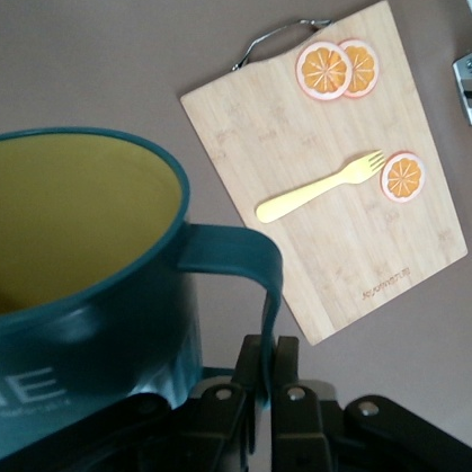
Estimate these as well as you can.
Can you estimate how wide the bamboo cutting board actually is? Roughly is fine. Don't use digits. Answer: twenty-four centimetres
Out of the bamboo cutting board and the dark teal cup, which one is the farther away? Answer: the bamboo cutting board
